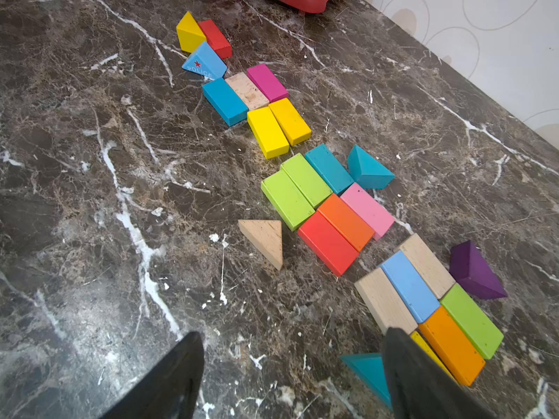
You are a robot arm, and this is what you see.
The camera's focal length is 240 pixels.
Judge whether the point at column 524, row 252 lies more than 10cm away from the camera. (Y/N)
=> Y
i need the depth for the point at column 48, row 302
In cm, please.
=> 21.1cm
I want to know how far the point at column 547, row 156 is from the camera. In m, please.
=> 0.337m
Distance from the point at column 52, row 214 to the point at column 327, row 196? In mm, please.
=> 270mm
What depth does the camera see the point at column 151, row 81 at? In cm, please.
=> 31.5cm
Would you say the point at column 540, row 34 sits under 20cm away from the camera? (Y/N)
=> N
